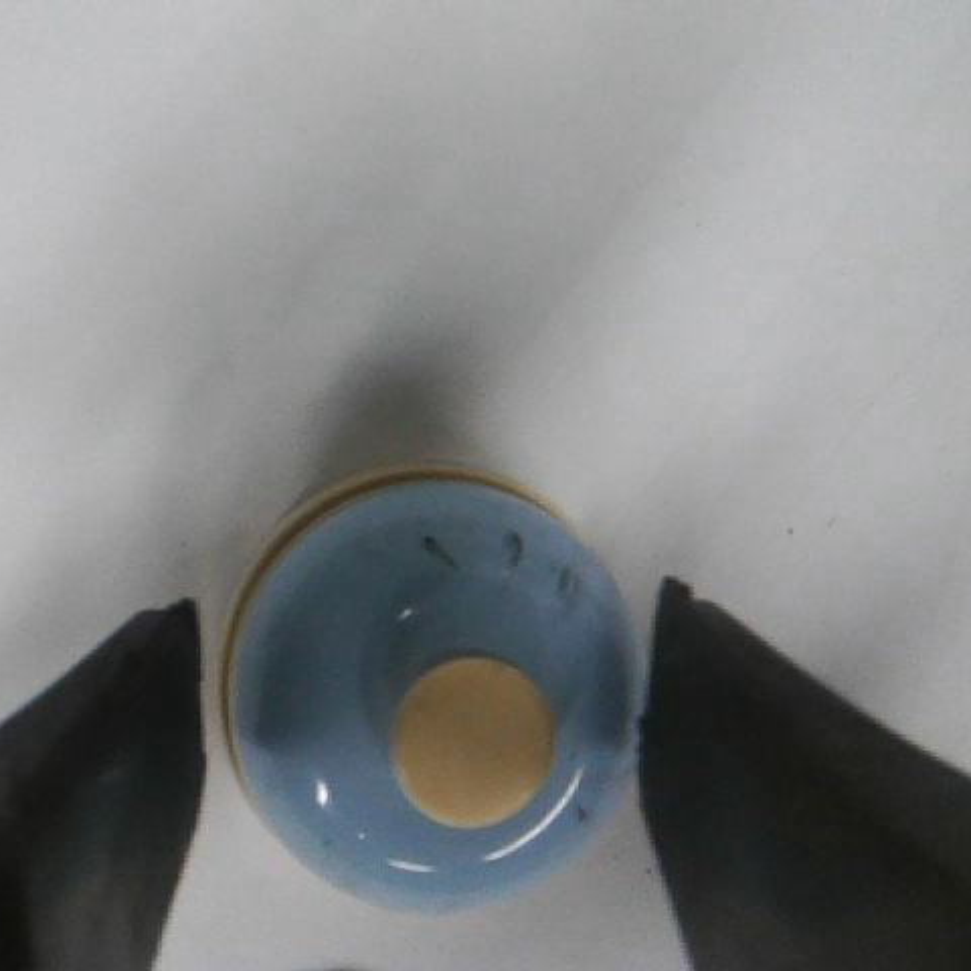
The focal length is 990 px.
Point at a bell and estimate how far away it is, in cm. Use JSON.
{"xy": [429, 698], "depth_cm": 11.6}
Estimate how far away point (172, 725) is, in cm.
11.0
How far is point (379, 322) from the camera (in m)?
0.155
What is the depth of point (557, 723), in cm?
12.1
